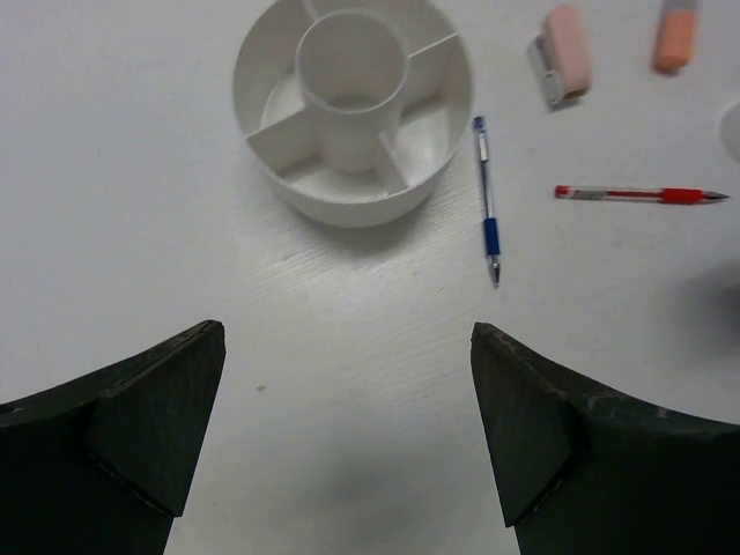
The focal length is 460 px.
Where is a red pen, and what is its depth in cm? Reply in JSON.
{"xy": [579, 193], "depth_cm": 35.8}
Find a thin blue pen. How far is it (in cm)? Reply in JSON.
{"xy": [489, 253], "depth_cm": 35.1}
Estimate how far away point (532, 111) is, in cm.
36.9
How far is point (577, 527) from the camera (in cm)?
7.6
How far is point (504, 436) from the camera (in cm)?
11.3
